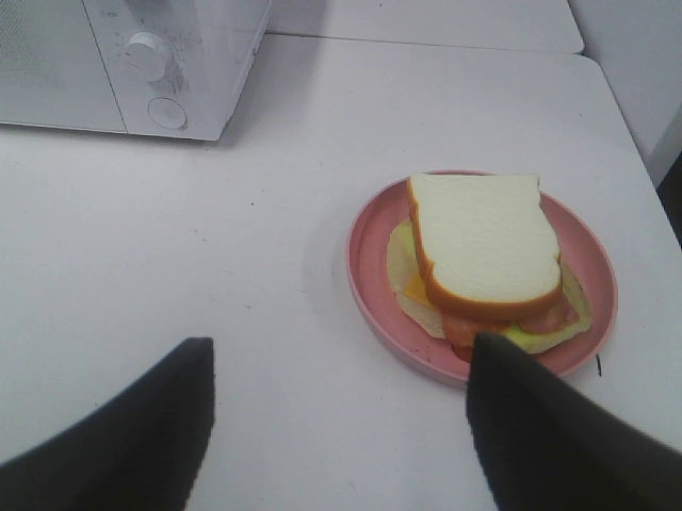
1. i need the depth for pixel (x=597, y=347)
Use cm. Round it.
It's about 38 cm away.
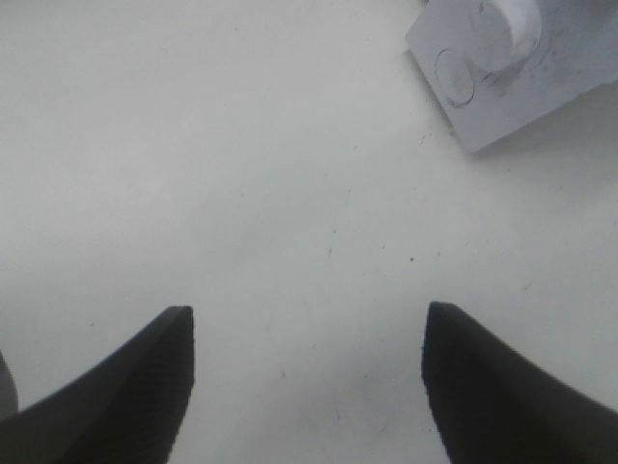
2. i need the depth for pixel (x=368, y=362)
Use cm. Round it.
It's about 32 cm away.
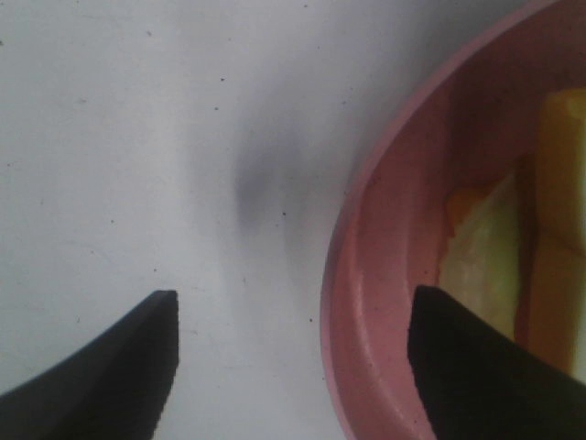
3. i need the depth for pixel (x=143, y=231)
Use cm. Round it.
It's about 17 cm away.
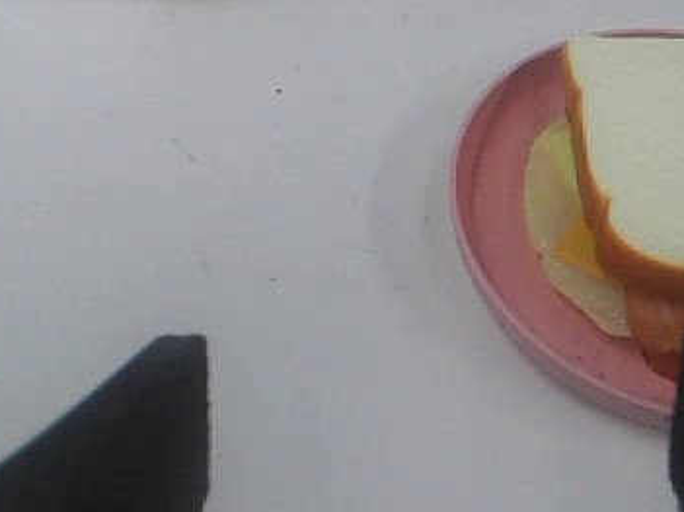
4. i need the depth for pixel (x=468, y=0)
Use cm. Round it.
It's about 53 cm away.
